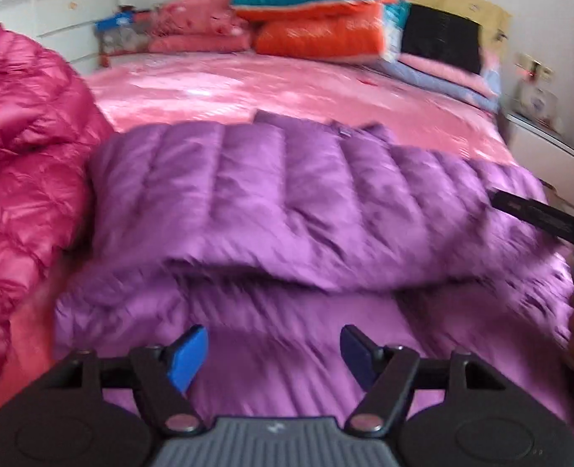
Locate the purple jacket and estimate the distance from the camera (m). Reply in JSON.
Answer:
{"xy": [298, 199], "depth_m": 0.242}

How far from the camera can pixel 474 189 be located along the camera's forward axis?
27.0 cm

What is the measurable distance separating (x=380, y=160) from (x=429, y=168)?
2.00 inches

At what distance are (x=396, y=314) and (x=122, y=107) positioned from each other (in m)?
0.65

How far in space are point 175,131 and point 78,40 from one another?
229.3cm

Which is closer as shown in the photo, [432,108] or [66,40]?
[432,108]

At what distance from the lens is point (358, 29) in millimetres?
922

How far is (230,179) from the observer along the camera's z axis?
0.802 feet

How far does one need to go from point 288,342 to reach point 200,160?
16.3 cm

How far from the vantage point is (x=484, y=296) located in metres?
0.22

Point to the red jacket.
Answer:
(5,140)

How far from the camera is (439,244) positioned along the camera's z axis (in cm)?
22.8

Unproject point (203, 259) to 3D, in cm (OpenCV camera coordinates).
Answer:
(-5.1, 1.5, 18.4)

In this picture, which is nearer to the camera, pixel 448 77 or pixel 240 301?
pixel 240 301

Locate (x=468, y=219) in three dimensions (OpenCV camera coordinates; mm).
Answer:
(163, -15, 247)

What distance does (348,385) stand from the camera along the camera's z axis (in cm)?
16.1

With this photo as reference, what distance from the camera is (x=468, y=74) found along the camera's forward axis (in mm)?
947

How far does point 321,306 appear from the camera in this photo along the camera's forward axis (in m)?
0.20

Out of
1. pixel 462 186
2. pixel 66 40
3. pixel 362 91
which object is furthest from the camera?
pixel 66 40
